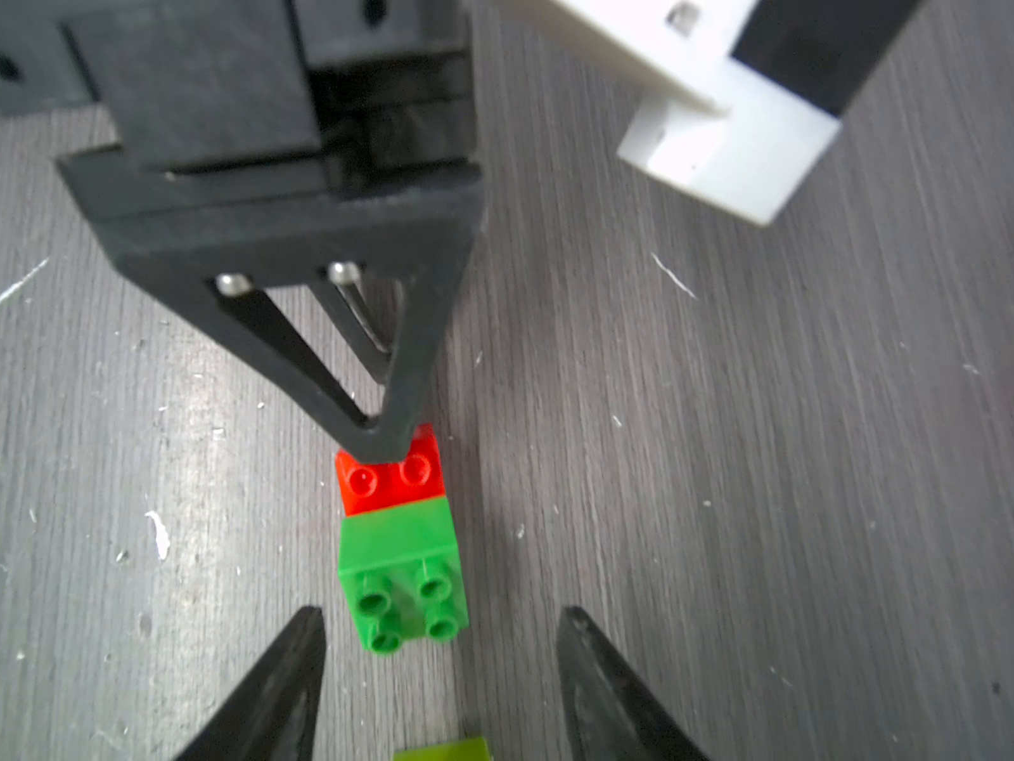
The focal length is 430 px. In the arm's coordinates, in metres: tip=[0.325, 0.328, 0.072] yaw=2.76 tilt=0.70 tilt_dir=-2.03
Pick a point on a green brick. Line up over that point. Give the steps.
Green brick: at (400, 567)
Where the gripper would land: (451, 605)
Gap right in the picture ≈ -0.013 m
Gap up in the picture ≈ 0.009 m
Picture right, in the arm's axes = (cos(yaw), sin(yaw)) = (cos(2.76), sin(2.76)) = (-0.928, 0.372)
Picture up, in the arm's axes = (-sin(yaw), cos(yaw)) = (-0.372, -0.928)
Move = gap right × picture right + gap up × picture up = -0.013 × (-0.928, 0.372) + 0.009 × (-0.372, -0.928) = (0.009, -0.013) m
Goal = tip + move = (0.325, 0.328) + (0.009, -0.013) = (0.334, 0.315) m
Length of the move = √(0.009² + (-0.013)²) = 0.016 m
Lined up to begin with (within 0.02 m)? 0.016 < 0.02, so yes
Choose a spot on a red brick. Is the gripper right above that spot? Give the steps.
Red brick: at (389, 488)
Where the gripper would land: (451, 605)
Gap right in the picture ≈ -0.019 m
Gap up in the picture ≈ 0.028 m
Picture right, in the arm's axes = (cos(yaw), sin(yaw)) = (cos(2.76), sin(2.76)) = (-0.928, 0.372)
Picture up, in the arm's axes = (-sin(yaw), cos(yaw)) = (-0.372, -0.928)
Move = gap right × picture right + gap up × picture up = -0.019 × (-0.928, 0.372) + 0.028 × (-0.372, -0.928) = (0.007, -0.033) m
Goal = tip + move = (0.325, 0.328) + (0.007, -0.033) = (0.332, 0.295) m
Length of the move = √(0.007² + (-0.033)²) = 0.034 m
Lined up (within 0.02 m)? 0.034 ≥ 0.02, so no
